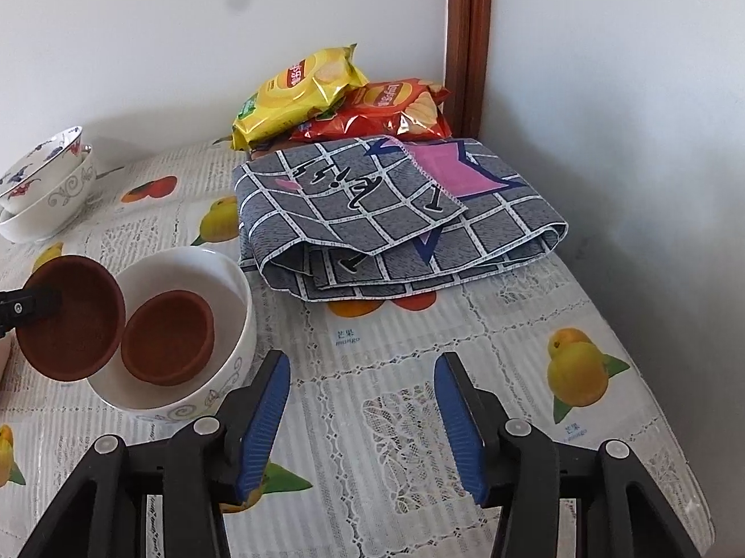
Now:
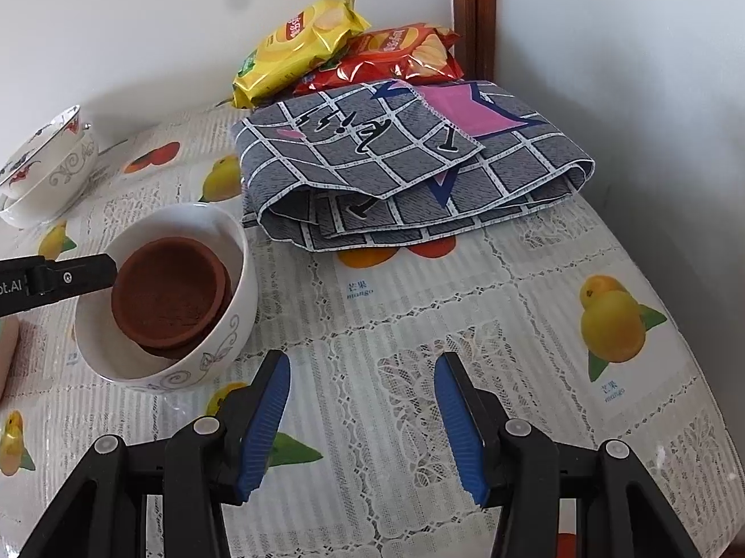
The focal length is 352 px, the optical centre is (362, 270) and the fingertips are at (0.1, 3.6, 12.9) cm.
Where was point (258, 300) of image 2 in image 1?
[255, 342]
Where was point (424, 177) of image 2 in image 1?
[410, 236]
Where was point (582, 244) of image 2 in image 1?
[553, 299]
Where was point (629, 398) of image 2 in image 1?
[590, 437]
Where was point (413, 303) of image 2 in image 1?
[395, 351]
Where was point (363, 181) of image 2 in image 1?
[354, 237]
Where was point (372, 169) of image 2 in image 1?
[363, 225]
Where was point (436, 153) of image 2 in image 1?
[422, 213]
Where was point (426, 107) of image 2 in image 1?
[415, 166]
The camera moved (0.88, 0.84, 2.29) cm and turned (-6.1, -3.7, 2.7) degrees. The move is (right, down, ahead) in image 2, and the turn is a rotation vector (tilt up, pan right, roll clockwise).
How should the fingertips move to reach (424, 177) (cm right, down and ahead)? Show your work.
Same point in image 1: (410, 236)
Lens distortion: too large to triangulate
Estimated depth ~ 23.7 cm
Right of the camera ~ 4.3 cm
Down from the camera ~ -6.5 cm
From the fingertips = (right, down, depth) - fingertips = (4.3, -6.5, 23.7) - (0.1, 3.6, 12.9) = (4.2, -10.1, 10.8) cm
Between the fingers? no
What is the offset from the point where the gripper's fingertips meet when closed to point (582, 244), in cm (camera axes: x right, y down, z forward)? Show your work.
Same point in image 1: (553, 299)
Lens distortion: too large to triangulate
Estimated depth ~ 22.6 cm
Right of the camera ~ 16.5 cm
Down from the camera ~ -2.0 cm
From the fingertips = (right, down, depth) - fingertips = (16.5, -2.0, 22.6) - (0.1, 3.6, 12.9) = (16.4, -5.6, 9.7) cm
Between the fingers? no
